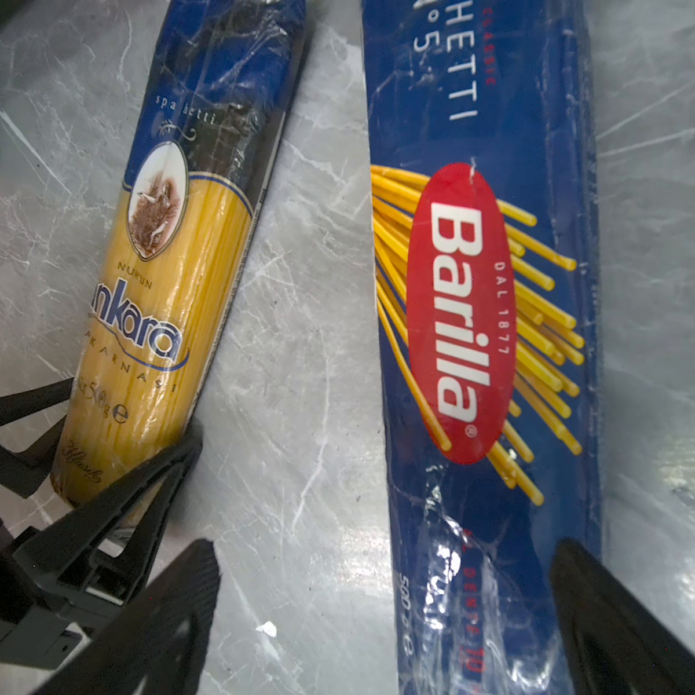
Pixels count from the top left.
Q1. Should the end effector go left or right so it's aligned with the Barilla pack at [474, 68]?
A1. right

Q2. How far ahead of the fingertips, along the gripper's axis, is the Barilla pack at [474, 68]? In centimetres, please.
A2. 7.9

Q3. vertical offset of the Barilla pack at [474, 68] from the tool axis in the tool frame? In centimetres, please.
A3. 10.2 up

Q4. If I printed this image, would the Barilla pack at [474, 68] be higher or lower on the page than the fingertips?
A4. higher

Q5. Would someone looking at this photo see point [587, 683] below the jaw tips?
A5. yes

